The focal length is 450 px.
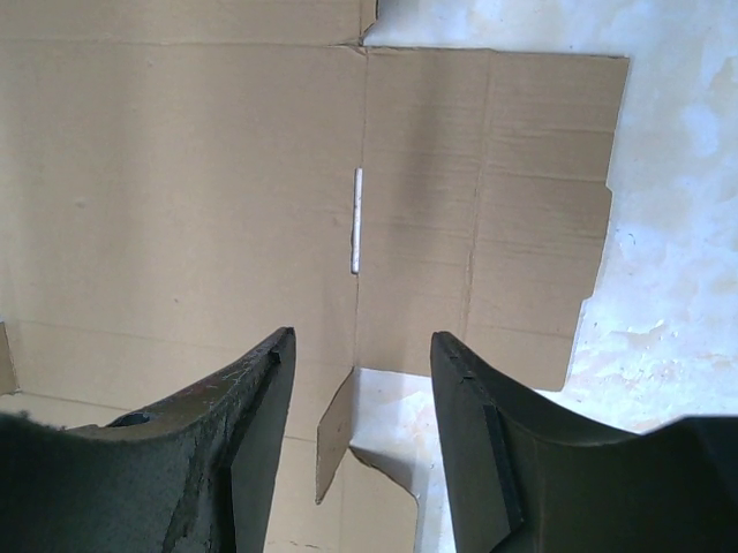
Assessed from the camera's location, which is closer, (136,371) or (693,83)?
(693,83)

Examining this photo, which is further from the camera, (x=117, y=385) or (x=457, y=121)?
(x=117, y=385)

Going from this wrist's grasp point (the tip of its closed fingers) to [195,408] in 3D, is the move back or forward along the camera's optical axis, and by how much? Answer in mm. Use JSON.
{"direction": "back", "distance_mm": 68}

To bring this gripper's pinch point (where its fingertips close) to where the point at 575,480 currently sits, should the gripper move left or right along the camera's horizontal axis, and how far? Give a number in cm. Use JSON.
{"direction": "right", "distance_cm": 2.8}

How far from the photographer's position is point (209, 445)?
68 mm

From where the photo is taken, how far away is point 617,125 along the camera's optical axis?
0.215 m

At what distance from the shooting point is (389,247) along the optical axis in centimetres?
25.4

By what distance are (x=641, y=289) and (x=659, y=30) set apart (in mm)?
124

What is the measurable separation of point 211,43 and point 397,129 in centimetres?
10.9

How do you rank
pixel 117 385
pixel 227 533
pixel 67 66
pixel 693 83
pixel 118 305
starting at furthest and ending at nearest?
pixel 117 385, pixel 118 305, pixel 67 66, pixel 693 83, pixel 227 533

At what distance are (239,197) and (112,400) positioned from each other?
18.8cm

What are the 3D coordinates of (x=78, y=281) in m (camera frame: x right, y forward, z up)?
(-0.194, 0.299, -0.001)

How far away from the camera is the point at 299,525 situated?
332mm

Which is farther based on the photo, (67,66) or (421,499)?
(421,499)

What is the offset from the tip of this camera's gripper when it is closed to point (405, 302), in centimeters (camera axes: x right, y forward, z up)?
(2.5, 11.4, 0.7)

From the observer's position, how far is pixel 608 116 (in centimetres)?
21.5

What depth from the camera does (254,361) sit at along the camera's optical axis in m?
0.110

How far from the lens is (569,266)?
0.240m

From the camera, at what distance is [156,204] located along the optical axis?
0.271m

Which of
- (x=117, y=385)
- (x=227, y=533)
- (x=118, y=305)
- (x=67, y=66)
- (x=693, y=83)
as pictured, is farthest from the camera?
(x=117, y=385)

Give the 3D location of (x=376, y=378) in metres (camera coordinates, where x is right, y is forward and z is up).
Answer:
(0.005, 0.282, -0.061)

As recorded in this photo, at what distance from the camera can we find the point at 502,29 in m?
0.211

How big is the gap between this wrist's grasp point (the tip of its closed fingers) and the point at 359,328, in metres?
0.125

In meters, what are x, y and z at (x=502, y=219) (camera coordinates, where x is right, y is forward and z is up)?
(0.070, 0.239, 0.032)

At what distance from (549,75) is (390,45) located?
0.078 meters

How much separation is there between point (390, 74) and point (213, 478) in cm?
20.8

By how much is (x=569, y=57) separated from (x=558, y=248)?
0.304ft
